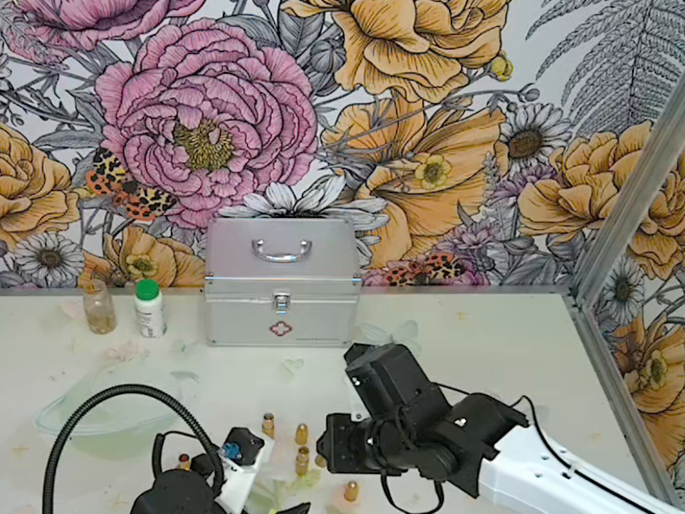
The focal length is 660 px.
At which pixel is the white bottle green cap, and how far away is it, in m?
(148, 298), 1.113 m
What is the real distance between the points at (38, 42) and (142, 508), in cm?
68.8
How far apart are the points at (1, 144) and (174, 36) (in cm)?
32.9
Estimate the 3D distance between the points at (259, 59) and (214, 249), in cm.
30.0
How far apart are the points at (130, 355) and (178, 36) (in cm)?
51.4
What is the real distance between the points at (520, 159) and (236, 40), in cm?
49.9
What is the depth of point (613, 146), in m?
1.054
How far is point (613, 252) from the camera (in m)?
1.188
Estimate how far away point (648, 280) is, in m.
1.097
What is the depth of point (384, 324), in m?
1.197
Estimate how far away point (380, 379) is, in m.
0.634
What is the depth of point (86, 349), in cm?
116.4
